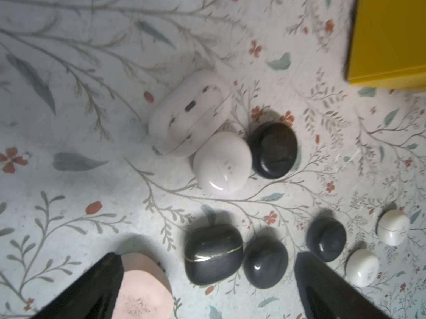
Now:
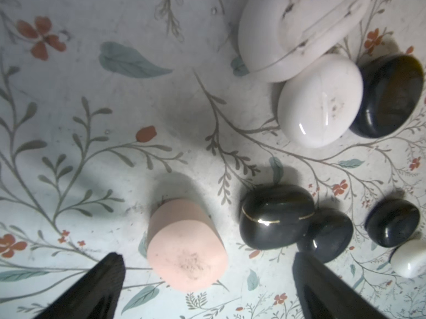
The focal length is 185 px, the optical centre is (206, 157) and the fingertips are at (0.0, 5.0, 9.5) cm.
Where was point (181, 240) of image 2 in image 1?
[125, 289]
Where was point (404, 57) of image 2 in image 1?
[275, 124]
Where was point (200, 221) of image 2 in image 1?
[141, 270]
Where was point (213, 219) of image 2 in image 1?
[162, 265]
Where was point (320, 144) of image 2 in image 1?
[233, 191]
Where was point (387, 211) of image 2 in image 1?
[318, 229]
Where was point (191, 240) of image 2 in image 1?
[135, 287]
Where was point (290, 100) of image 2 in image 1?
[199, 166]
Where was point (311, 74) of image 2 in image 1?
[206, 149]
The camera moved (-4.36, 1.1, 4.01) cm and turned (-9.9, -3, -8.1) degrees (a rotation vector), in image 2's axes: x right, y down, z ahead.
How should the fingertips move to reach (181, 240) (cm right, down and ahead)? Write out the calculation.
Same point in image 1: (125, 289)
Lens distortion: small
With the camera's turn undone = (125, 289) rotated by (9.9, 3, 8.1) degrees = (130, 233)
Disparity in x = 130 - 181 = -51 px
Pixels from centre = 130 - 206 = -76 px
Depth = (focal length × move right - pixels from centre × move ahead) / disparity = (185 × (-4.36) - (-76) × 4.01) / (-51) = (-806.6 - (-304.76)) / (-51) = -501.84 / (-51) = 9.8 cm
Right of the camera ≈ -1.3 cm
Down from the camera ≈ 4.2 cm
From the fingertips = (right, down, depth) - fingertips = (-1.3, 4.2, 9.8) - (0.0, 5.0, 9.5) = (-1.3, -0.8, 0.3) cm
If I closed now, would that point be between the fingertips? maybe
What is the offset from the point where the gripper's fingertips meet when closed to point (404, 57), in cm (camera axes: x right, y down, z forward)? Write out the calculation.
Same point in image 1: (275, 124)
Lens distortion: small
With the camera's turn undone = (275, 124) rotated by (9.9, 3, 8.1) degrees = (296, 100)
Disparity in x = 296 - 404 = -108 px
Pixels from centre = 296 - 206 = 90 px
Depth = (focal length × move right - pixels from centre × move ahead) / disparity = (185 × (-4.36) - 90 × 4.01) / (-108) = (-806.6 - 360.9) / (-108) = -1167.5 / (-108) = 10.8 cm
Right of the camera ≈ 11.6 cm
Down from the camera ≈ -5.5 cm
From the fingertips = (right, down, depth) - fingertips = (11.6, -5.5, 10.8) - (0.0, 5.0, 9.5) = (11.6, -10.5, 1.3) cm
If I closed now, would that point be between the fingertips? no
